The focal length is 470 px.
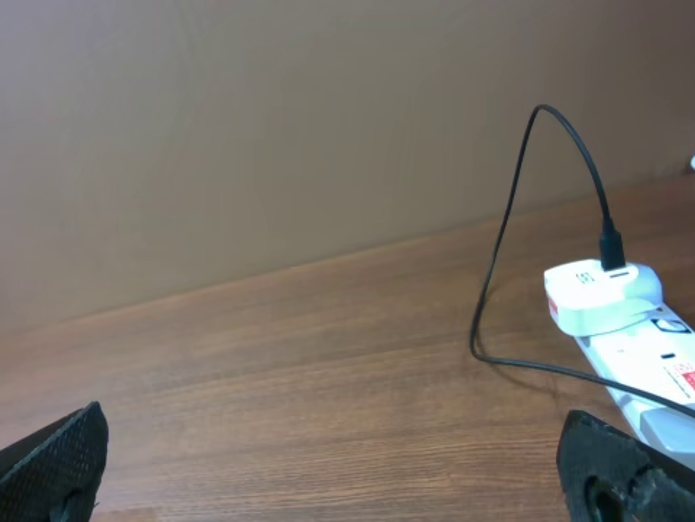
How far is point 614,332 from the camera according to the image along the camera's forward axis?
0.323m

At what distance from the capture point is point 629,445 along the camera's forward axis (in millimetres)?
77

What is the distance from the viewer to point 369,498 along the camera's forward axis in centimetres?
29.6

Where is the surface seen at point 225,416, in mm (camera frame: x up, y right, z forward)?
(-138, -109, 413)

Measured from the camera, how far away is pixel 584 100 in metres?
0.538

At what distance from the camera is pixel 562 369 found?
34.1cm

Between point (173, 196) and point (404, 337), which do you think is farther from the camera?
point (173, 196)

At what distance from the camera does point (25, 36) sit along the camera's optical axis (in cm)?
55.0

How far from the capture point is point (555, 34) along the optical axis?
508mm

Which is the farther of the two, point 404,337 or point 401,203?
point 401,203

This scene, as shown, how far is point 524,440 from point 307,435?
0.157 meters

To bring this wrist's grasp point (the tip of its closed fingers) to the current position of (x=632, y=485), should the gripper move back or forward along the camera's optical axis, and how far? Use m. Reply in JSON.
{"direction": "back", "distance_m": 0.021}

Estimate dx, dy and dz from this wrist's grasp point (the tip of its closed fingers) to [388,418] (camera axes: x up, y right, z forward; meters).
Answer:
(-0.083, 0.034, 0.258)

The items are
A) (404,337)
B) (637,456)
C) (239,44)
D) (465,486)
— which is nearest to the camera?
(637,456)

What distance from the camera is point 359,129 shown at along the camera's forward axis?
57.2cm

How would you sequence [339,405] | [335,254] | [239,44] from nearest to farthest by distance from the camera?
1. [339,405]
2. [239,44]
3. [335,254]

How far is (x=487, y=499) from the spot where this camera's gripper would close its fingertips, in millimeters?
222

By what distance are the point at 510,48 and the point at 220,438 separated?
19.42 inches

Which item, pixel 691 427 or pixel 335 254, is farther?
pixel 335 254

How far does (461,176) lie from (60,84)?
517 mm

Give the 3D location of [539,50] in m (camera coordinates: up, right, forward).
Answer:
(0.231, 0.210, 0.517)

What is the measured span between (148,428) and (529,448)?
13.08 inches

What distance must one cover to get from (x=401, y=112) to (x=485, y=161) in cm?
12.0

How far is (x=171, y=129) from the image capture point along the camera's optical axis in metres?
0.591

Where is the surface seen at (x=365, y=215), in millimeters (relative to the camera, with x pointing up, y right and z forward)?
(61, 24, 625)

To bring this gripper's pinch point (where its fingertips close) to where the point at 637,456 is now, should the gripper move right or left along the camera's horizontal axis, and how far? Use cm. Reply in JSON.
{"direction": "right", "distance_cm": 4.8}

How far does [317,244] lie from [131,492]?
37.6 cm
